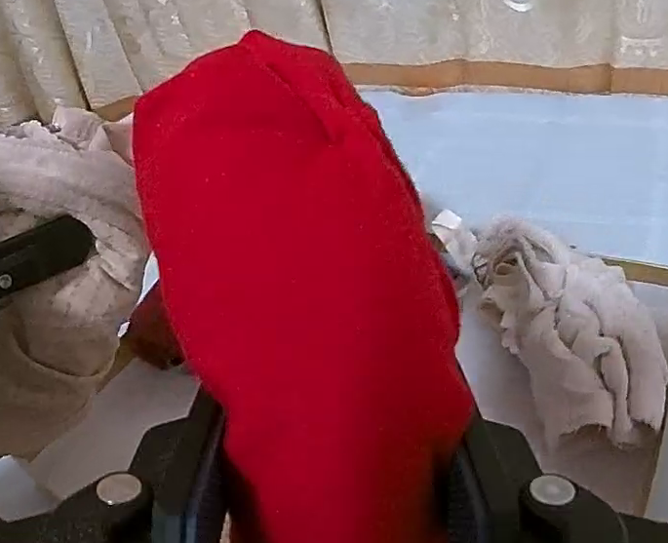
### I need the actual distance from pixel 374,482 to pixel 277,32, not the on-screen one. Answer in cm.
66.8 centimetres

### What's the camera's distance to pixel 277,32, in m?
0.672 metres

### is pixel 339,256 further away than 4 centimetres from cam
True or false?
True

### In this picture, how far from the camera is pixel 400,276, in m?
0.097 metres

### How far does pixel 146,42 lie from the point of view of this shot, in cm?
76.9 centimetres

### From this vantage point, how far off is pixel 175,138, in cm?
10.9 centimetres

